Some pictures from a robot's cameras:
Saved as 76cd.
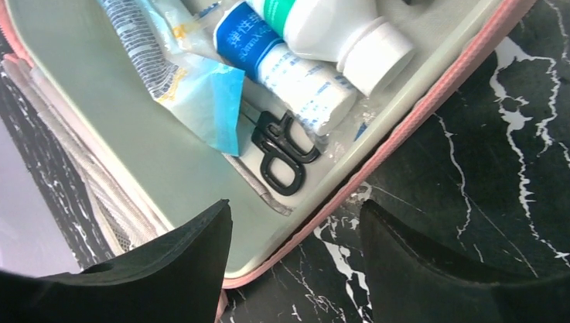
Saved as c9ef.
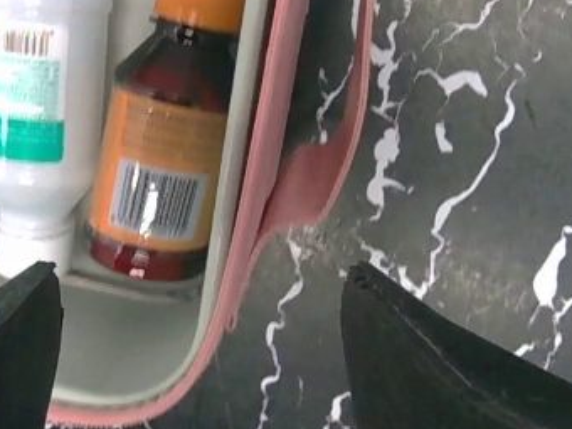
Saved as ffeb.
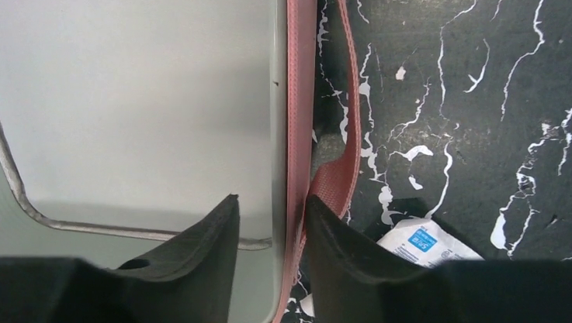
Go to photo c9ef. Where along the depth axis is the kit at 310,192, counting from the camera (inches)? 9.0
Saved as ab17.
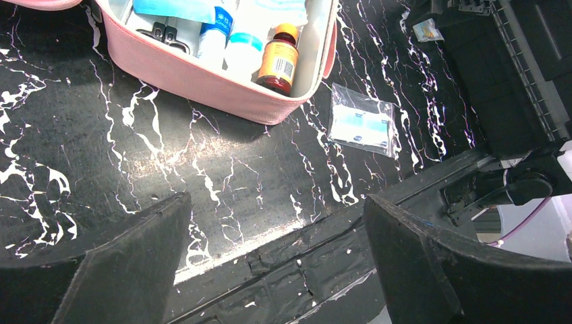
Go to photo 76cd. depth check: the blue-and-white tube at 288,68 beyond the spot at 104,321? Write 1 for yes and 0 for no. 1
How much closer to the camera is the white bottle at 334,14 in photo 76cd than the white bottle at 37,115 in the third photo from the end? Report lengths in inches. 3.5
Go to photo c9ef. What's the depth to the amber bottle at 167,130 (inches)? 8.6
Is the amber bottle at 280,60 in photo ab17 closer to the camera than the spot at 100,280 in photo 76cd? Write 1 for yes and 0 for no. 0
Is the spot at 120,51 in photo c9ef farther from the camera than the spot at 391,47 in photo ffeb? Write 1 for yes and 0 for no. 1
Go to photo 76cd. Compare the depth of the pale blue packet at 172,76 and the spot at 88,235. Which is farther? spot at 88,235
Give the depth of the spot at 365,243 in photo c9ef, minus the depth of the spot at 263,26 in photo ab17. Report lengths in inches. -2.6
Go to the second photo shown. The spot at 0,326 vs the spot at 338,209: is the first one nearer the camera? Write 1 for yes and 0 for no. 1
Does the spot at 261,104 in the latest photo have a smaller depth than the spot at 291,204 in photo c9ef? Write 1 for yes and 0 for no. 0
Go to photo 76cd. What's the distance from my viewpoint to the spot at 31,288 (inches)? 1.7
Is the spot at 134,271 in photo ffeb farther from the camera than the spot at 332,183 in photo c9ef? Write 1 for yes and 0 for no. 0
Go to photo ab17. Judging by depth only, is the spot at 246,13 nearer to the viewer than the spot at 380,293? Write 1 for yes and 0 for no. 1
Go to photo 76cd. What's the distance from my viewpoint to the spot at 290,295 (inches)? 11.1
